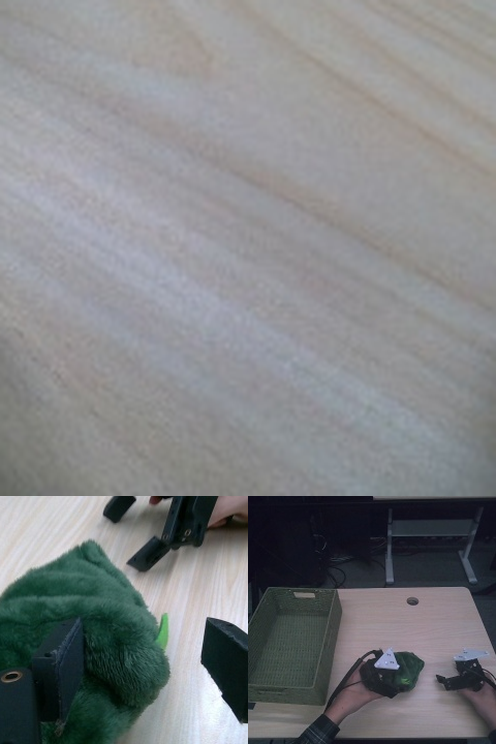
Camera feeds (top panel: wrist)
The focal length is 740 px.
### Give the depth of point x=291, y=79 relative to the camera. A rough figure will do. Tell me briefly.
Point x=291, y=79 appears at a camera distance of 13 cm.

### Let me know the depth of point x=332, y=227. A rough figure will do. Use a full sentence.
From the viewpoint of this photo, point x=332, y=227 is 12 cm away.

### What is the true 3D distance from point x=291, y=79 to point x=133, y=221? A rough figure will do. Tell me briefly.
From point x=291, y=79 to point x=133, y=221 it is 4 cm.

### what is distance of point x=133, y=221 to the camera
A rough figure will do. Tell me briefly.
Point x=133, y=221 sits 11 cm from the camera.

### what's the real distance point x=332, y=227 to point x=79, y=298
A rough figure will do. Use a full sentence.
A string stretched from point x=332, y=227 to point x=79, y=298 would measure 4 cm.

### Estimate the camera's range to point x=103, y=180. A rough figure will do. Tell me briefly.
The camera's distance to point x=103, y=180 comes out to 12 cm.

